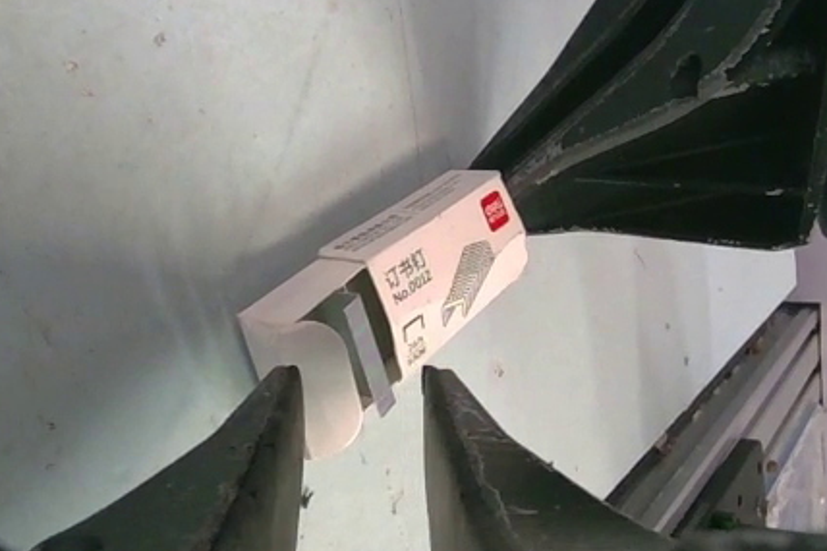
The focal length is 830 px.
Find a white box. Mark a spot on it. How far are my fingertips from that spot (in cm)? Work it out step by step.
Where the fingertips would meet: pixel (360, 388), depth ~ 14.9 cm
White box: pixel (402, 281), depth ~ 17.4 cm
Ahead = object depth - fingertip depth = 17.4 - 14.9 = 2.5 cm
Right of the fingertips ~ 0.9 cm
Down from the fingertips ~ -1.9 cm
Total distance = sqrt(ahead**2 + right**2 + down**2) = sqrt(2.5**2 + 0.9**2 + (-1.9)**2) = 3.3 cm
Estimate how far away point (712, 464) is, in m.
0.406
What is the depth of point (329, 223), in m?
0.184
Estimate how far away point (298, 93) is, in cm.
17.6
